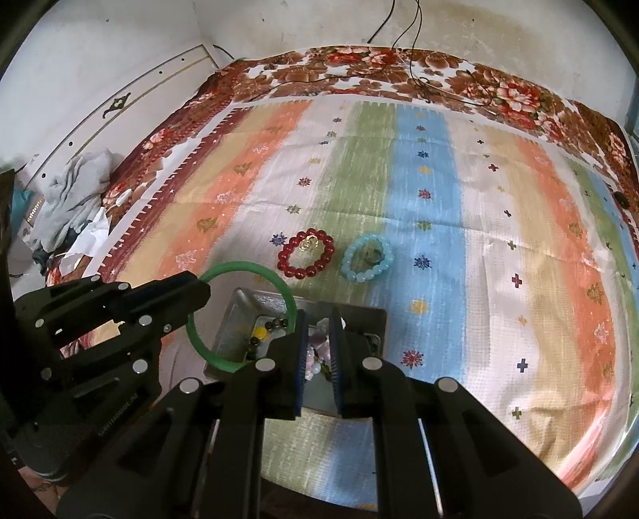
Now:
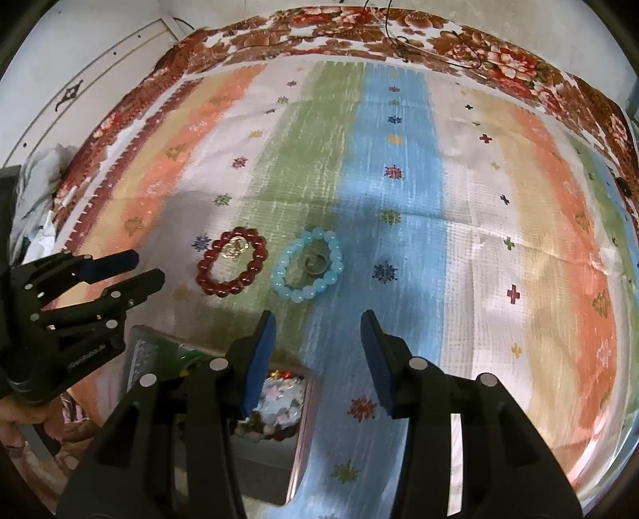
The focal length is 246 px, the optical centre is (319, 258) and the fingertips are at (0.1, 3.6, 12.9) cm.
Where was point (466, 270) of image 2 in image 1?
[480, 263]
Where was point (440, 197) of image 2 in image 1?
[459, 212]
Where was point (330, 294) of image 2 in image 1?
[385, 277]
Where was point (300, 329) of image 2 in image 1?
[364, 301]
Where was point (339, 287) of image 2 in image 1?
[391, 272]
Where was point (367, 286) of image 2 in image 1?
[410, 272]
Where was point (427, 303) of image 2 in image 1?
[453, 285]
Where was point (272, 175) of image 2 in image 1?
[333, 193]
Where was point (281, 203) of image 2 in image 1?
[343, 214]
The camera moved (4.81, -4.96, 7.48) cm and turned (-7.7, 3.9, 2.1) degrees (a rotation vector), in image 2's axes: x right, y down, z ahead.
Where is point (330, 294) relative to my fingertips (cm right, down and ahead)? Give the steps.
In image 1: (385, 277)
Lens distortion: small
Corrected for the turn = (385, 277) rotated by (7.7, -3.9, -2.1) degrees = (367, 242)
Disparity in y = 242 - 294 = -52 px
Pixels from centre = 242 - 258 = -16 px
Depth = (focal length * move down - pixels from centre * move ahead) / disparity = (246 * (-4.96) - (-16) * 7.48) / (-52) = (-1220.16 - (-119.68)) / (-52) = -1100.48 / (-52) = 21.2 cm
Right of the camera = (x - centre x) * depth / focal length = (330 - 319) * 21.2 / 246 = 0.9 cm
Down from the camera = (y - centre y) * depth / focal length = (294 - 258) * 21.2 / 246 = 3.1 cm
Offset = (right, down, depth) - fingertips = (0.9, 3.1, 21.2) - (0.1, 3.6, 12.9) = (0.8, -0.5, 8.3) cm
Between the fingers? no
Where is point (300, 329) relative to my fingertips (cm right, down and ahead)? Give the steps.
In image 1: (364, 301)
Lens distortion: small
Corrected for the turn = (364, 301) rotated by (7.7, -3.9, -2.1) degrees = (347, 266)
Disparity in y = 266 - 329 = -63 px
Pixels from centre = 266 - 258 = 8 px
Depth = (focal length * move down - pixels from centre * move ahead) / disparity = (246 * (-4.96) - 8 * 7.48) / (-63) = (-1220.16 - 59.84) / (-63) = -1280 / (-63) = 20.3 cm
Right of the camera: about -1.6 cm
Down from the camera: about 6.1 cm
Offset = (right, down, depth) - fingertips = (-1.6, 6.1, 20.3) - (0.1, 3.6, 12.9) = (-1.7, 2.5, 7.4) cm
Between the fingers? no
